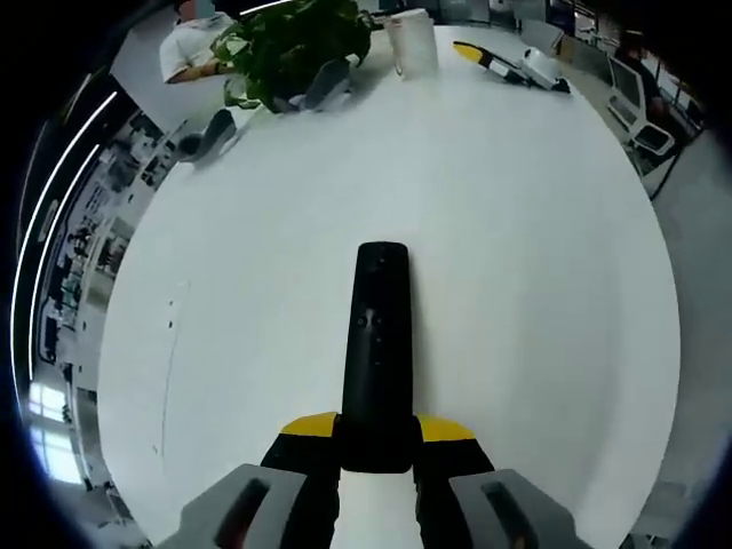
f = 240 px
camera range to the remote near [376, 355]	0.12 m.
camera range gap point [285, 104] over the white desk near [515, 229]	0.15 m.
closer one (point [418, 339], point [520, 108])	Point [418, 339].
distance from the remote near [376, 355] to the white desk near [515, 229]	0.15 m.
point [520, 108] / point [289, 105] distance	0.39 m.
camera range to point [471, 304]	0.16 m.
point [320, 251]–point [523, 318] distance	0.17 m.
